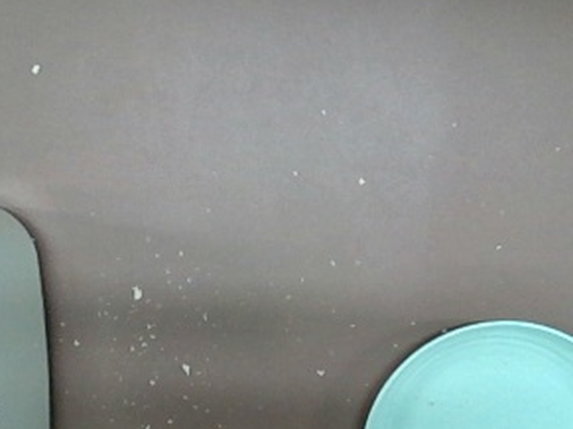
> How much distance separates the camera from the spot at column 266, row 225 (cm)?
That's 55.3 centimetres.
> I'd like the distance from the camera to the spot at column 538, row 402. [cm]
Its depth is about 55.0 centimetres.
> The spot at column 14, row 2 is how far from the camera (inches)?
It's 21.5 inches away.
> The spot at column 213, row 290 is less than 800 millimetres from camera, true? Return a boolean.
true
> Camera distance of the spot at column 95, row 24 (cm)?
The spot at column 95, row 24 sits about 54.8 centimetres away.
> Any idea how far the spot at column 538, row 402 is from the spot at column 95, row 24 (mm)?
It comes to 419 millimetres.
